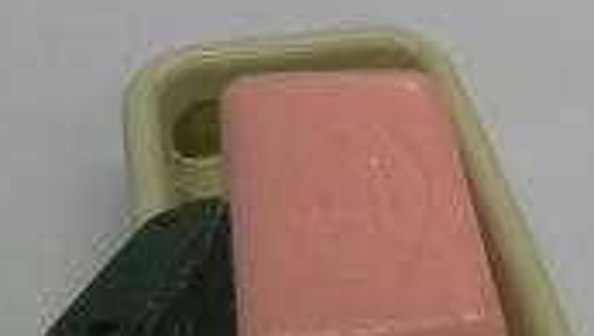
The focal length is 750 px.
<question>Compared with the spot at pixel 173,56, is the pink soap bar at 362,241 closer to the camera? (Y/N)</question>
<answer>Y</answer>
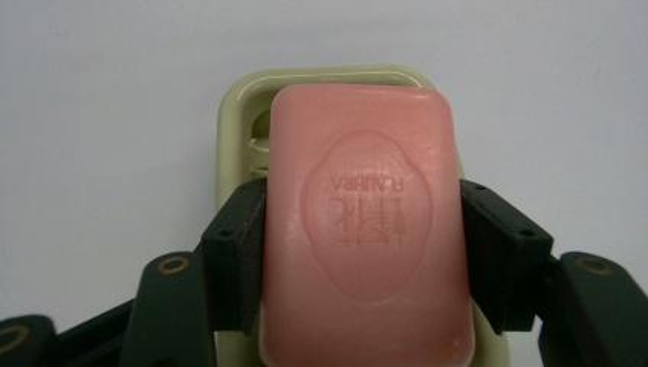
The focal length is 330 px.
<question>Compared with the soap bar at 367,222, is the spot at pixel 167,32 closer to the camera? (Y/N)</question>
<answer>N</answer>
